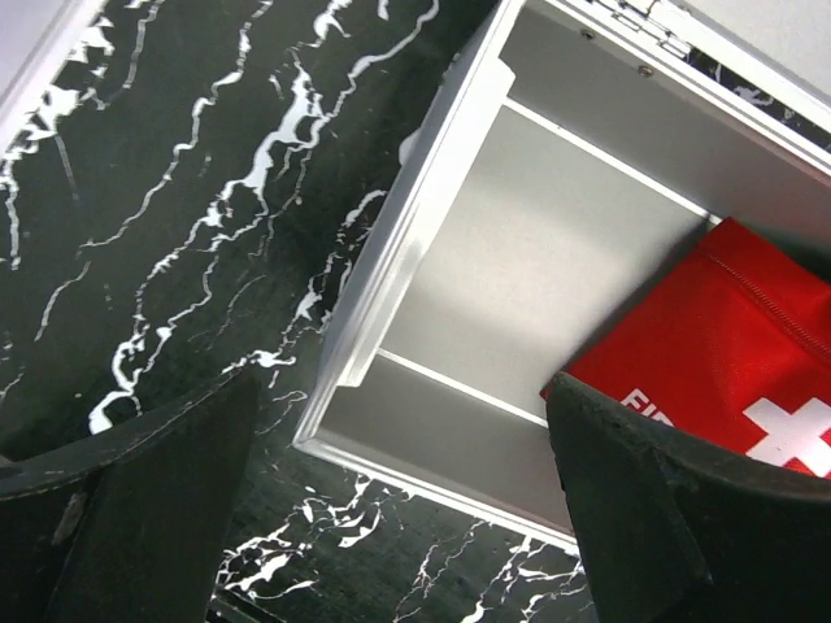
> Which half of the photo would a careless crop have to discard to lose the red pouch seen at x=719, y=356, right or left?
Right.
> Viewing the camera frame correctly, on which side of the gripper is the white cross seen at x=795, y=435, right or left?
Right.
